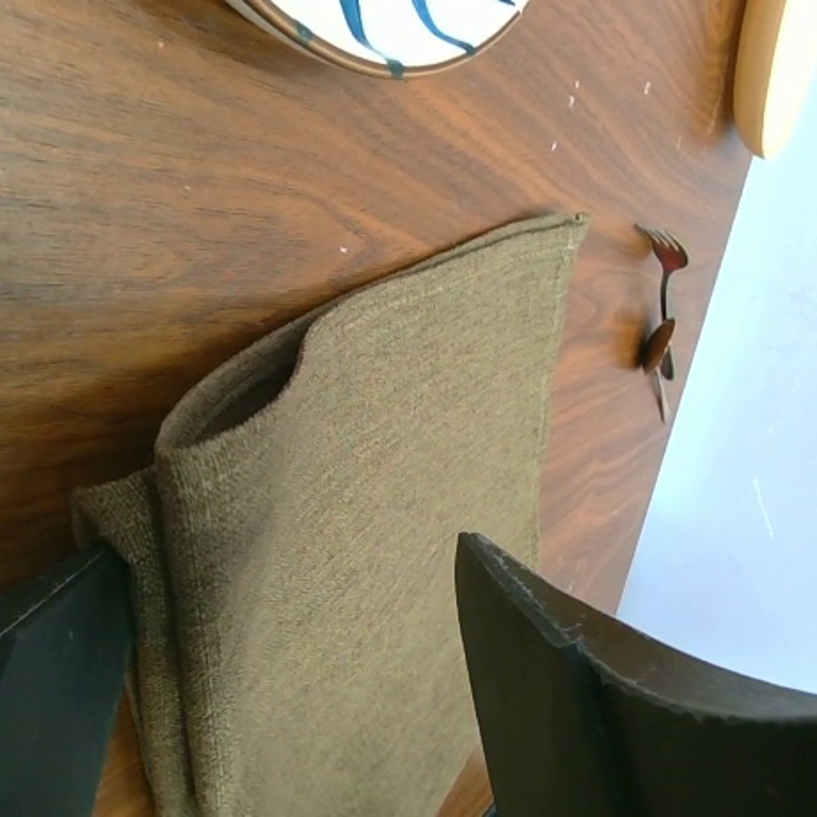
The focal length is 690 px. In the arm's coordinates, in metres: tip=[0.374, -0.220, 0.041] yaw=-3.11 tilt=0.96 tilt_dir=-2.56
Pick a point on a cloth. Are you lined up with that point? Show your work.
Cloth: at (285, 533)
Where the gripper would land, going straight down: (256, 528)
Offset right in the picture ≈ 0.022 m
Offset up in the picture ≈ -0.017 m
Picture right, in the arm's axes = (cos(yaw), sin(yaw)) = (cos(-3.11), sin(-3.11)) = (-1.000, -0.032)
Picture up, in the arm's axes = (-sin(yaw), cos(yaw)) = (0.032, -1.000)
Move = offset right · picture right + offset up · picture up = 0.022 · (-1.000, -0.032) + (-0.017) · (0.032, -1.000) = (-0.023, 0.016) m
Target = tip + move = (0.374, -0.220) + (-0.023, 0.016) = (0.351, -0.204) m
Length of the move = √((-0.023)² + 0.016²) = 0.028 m
Lined up (within 0.02 m)? 0.028 ≥ 0.02, so no
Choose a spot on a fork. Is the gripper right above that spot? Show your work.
Fork: at (668, 249)
Where the gripper would land, going straight down: (256, 528)
Offset right in the picture ≈ 0.361 m
Offset up in the picture ≈ 0.023 m
Picture right, in the arm's axes = (cos(yaw), sin(yaw)) = (cos(-3.11), sin(-3.11)) = (-1.000, -0.032)
Picture up, in the arm's axes = (-sin(yaw), cos(yaw)) = (0.032, -1.000)
Move = offset right · picture right + offset up · picture up = 0.361 · (-1.000, -0.032) + 0.023 · (0.032, -1.000) = (-0.360, -0.035) m
Target = tip + move = (0.374, -0.220) + (-0.360, -0.035) = (0.014, -0.255) m
Length of the move = √((-0.360)² + (-0.035)²) = 0.362 m
Lined up (within 0.02 m)? 0.362 ≥ 0.02, so no
